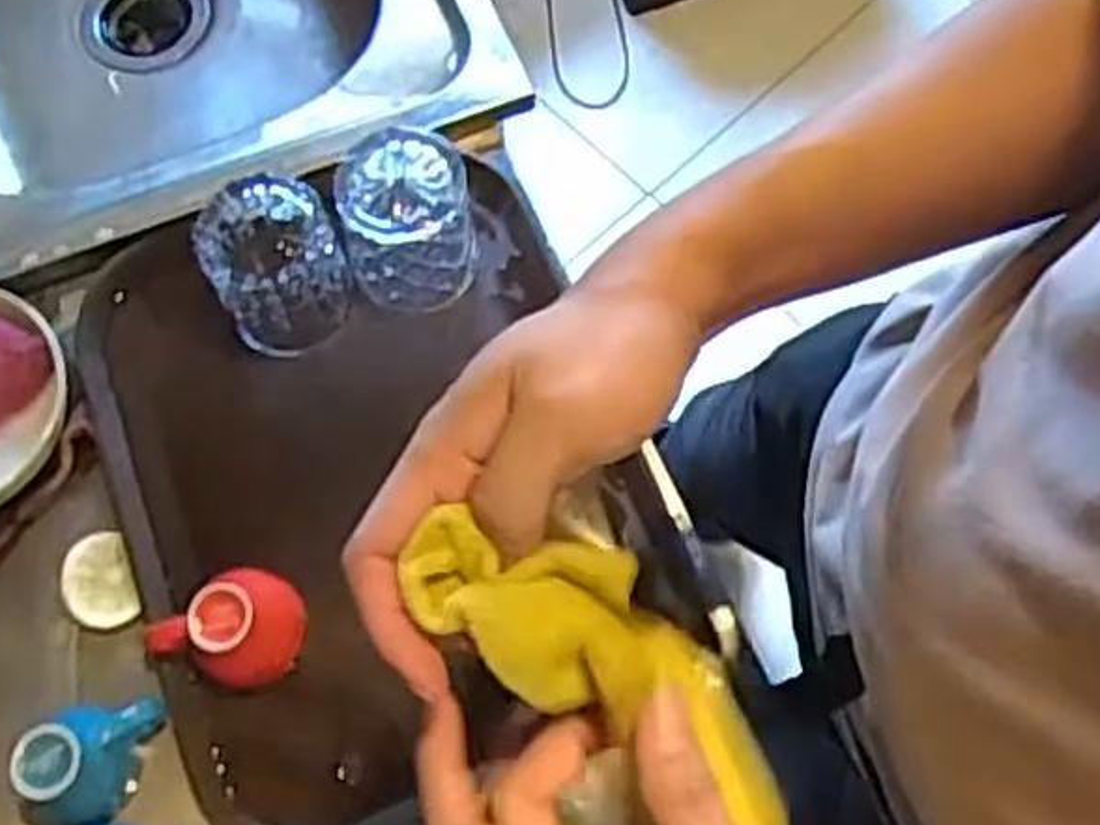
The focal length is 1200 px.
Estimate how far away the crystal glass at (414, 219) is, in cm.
75.3
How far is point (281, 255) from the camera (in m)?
0.715
